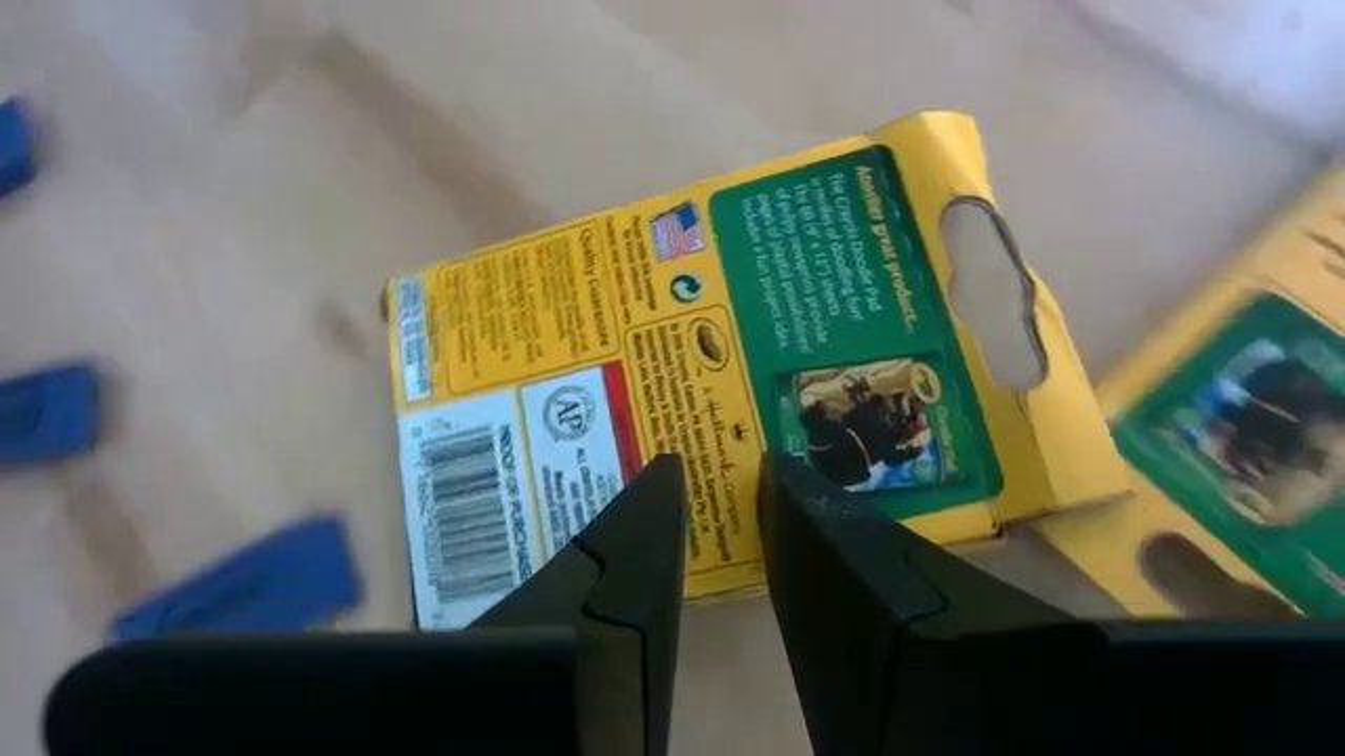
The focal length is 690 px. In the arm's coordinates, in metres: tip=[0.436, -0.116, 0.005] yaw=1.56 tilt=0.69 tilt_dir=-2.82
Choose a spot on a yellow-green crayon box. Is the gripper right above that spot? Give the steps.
Yellow-green crayon box: pixel (694, 368)
Spot straight below the gripper: (733, 488)
Offset right in the picture ≈ -0.005 m
Offset up in the picture ≈ 0.020 m
Picture right, in the arm's axes = (cos(yaw), sin(yaw)) = (cos(1.56), sin(1.56)) = (0.011, 1.000)
Picture up, in the arm's axes = (-sin(yaw), cos(yaw)) = (-1.000, 0.011)
Move = offset right · picture right + offset up · picture up = -0.005 · (0.011, 1.000) + 0.020 · (-1.000, 0.011) = (-0.020, -0.005) m
Target = tip + move = (0.436, -0.116) + (-0.020, -0.005) = (0.416, -0.121) m
Length of the move = √((-0.020)² + (-0.005)²) = 0.021 m
Lined up (within 0.02 m)? 0.021 ≥ 0.02, so no
